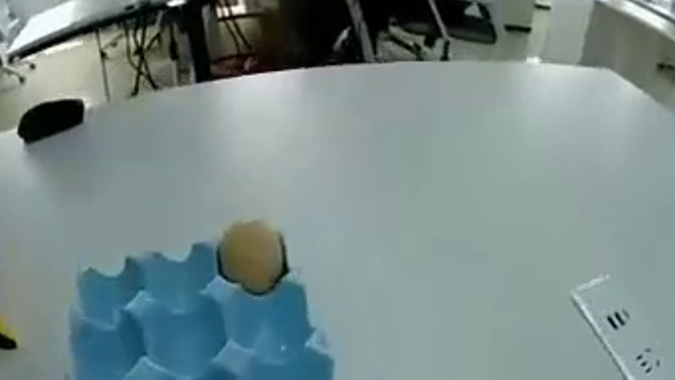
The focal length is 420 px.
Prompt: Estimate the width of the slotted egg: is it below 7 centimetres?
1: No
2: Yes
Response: 2

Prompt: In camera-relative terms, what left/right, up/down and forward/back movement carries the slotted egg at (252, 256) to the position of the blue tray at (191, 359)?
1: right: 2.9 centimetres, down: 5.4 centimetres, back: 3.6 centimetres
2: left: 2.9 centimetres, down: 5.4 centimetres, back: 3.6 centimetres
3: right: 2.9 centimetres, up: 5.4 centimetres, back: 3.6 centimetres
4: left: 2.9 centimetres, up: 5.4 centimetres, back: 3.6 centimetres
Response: 2

